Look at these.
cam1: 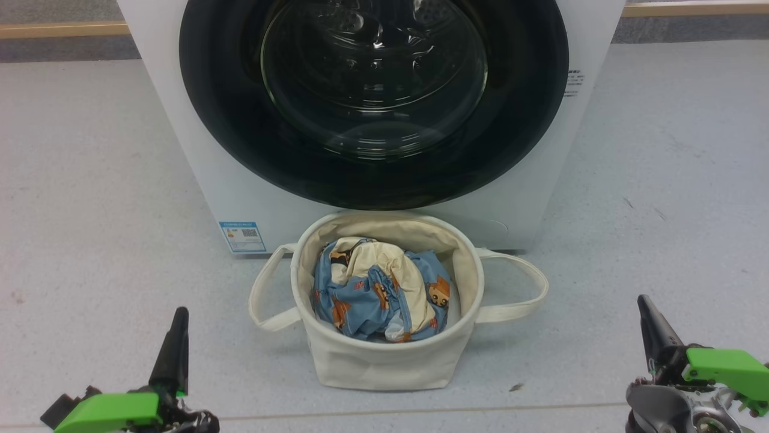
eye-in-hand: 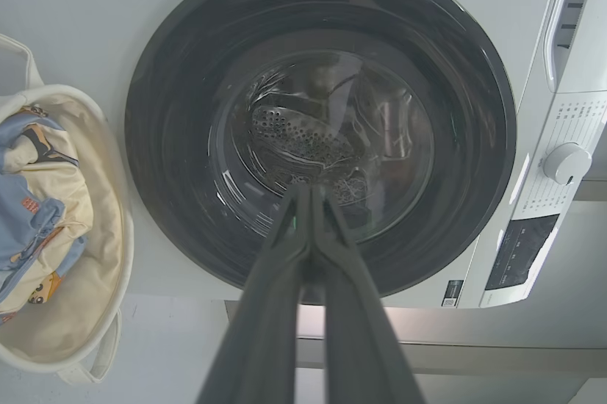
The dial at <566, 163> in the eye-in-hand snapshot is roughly 0.06 metres across.
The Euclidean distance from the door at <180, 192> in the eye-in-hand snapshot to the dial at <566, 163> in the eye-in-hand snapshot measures 0.53 metres.
